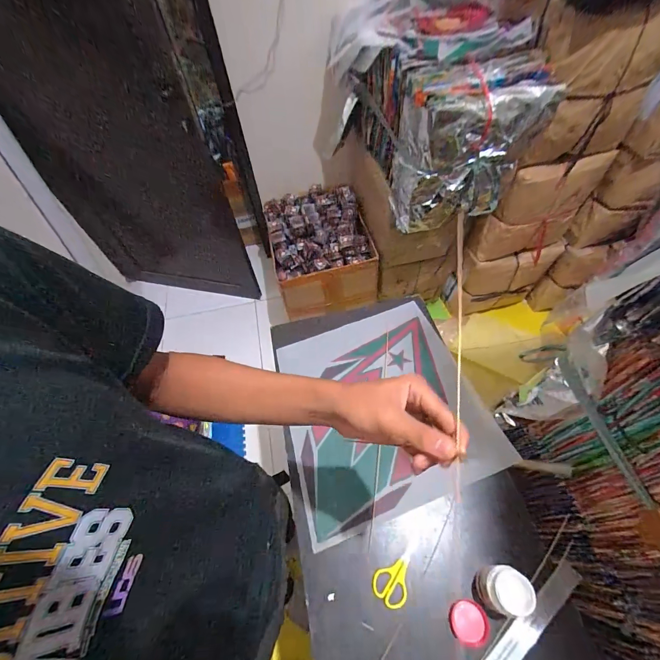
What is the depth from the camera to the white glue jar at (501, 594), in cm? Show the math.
Edge pixels: (476, 591), (535, 591)
Real span across the view ≈ 8.6 cm
Apparent span = 535 - 476 = 59 px
Focal length ≈ 320 px
Depth = focal length * real span / apparent span = 320 * 8.6 / 59 = 46.6 cm
